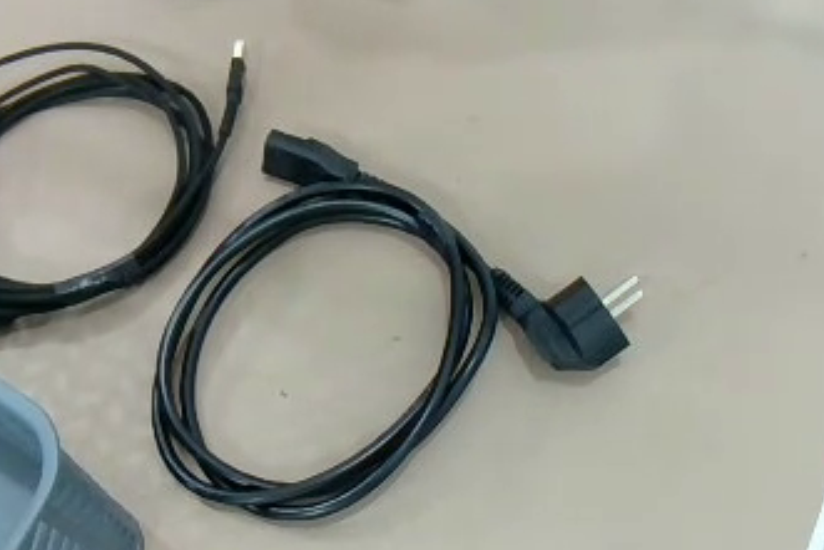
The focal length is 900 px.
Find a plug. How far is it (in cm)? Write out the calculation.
Pixel: (571, 329)
Opposite edges: (564, 369), (567, 285)
Span in the image = sqrt((567 - 564)^2 + (369 - 285)^2) = 84 px
True span: about 3.6 cm
Distance = focal length * true span / span in the image = 900 * 3.6 / 84 = 38.6 cm
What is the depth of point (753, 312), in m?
0.396
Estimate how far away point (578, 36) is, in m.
0.448
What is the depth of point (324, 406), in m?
0.395
